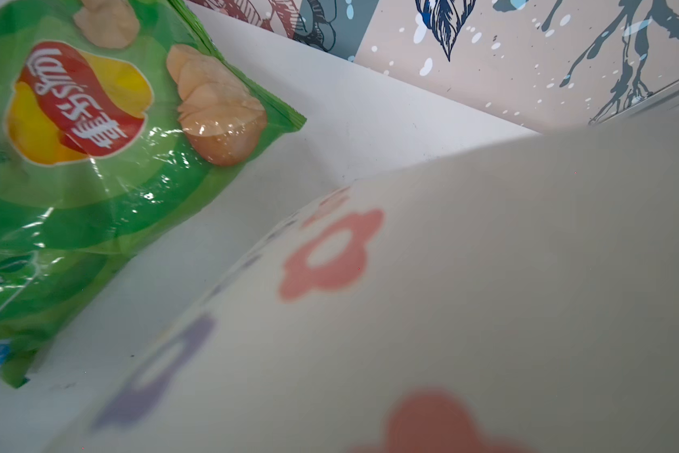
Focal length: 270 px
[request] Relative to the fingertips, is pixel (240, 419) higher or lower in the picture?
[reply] Lower.
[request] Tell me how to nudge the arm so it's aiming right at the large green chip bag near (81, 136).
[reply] 14.6 centimetres to the left and 5.3 centimetres up.
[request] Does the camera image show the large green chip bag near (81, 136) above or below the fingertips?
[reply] Above.
